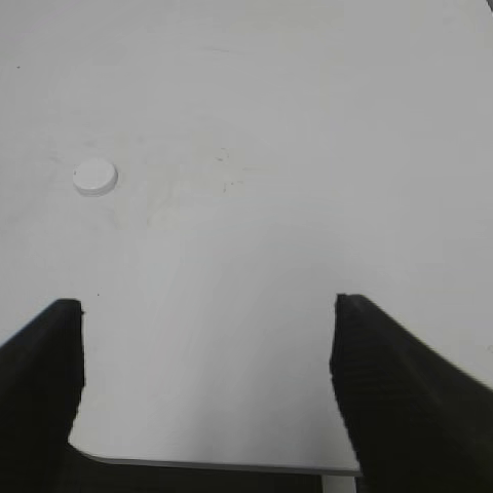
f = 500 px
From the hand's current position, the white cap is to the left.
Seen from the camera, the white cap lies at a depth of 45.4 centimetres.
